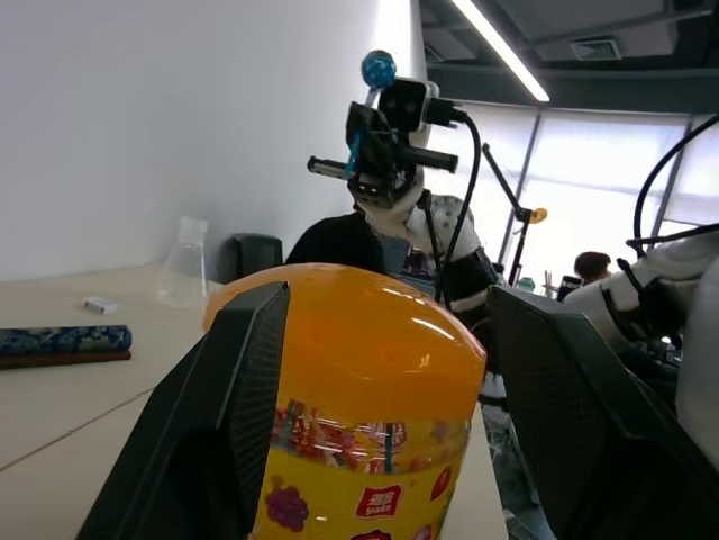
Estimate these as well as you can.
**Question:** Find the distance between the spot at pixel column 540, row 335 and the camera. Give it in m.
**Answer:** 0.077

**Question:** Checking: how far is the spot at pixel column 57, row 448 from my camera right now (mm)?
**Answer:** 364

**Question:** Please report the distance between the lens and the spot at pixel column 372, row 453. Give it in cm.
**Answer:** 16.2

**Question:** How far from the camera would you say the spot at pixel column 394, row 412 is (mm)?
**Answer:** 162

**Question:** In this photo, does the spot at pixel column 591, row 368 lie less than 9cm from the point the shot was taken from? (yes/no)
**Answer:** yes

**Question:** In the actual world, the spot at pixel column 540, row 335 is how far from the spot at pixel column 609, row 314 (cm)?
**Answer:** 39.9

